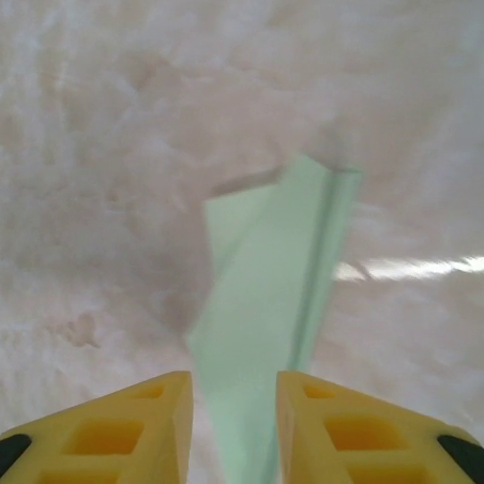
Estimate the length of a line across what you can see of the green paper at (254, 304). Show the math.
Physical size ≈ 15.9 cm
Edges: (219, 451), (288, 169)
Size in pixels = √((288 − 219)² + (451 − 169)²) = 290 px
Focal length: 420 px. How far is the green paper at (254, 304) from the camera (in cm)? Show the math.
Distance = focal length × physical size ÷ size in pixels = 420 × 15.9 ÷ 290 = 23.0 cm
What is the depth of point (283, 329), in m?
0.208
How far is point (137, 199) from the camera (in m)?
0.277
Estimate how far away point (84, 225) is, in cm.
31.7
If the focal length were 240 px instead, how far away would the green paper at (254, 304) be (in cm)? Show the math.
Distance = focal length × physical size ÷ size in pixels = 240 × 15.9 ÷ 290 = 13.2 cm
